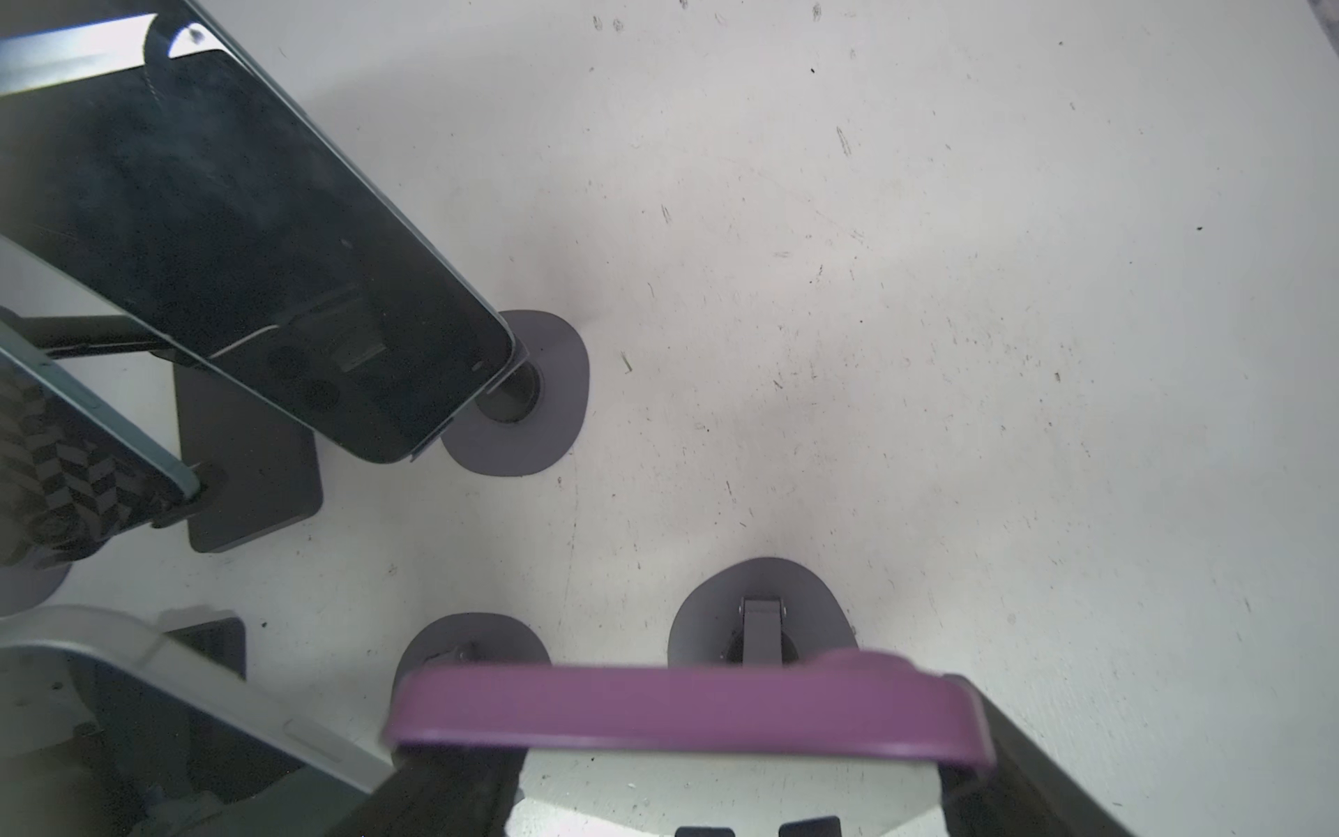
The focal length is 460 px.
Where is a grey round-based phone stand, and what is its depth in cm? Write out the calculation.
Position in the image: (518, 428)
Edge pixels: (491, 475), (565, 321)
Size in the image = sqrt((565 - 491)^2 + (475 - 321)^2) = 171 px
True size ≈ 8.5 cm
Distance from the camera = focal length * true size / size in the image = 460 * 8.5 / 171 = 22.9 cm
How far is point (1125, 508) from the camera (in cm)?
19.9
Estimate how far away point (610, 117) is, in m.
0.27
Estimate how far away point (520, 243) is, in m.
0.26
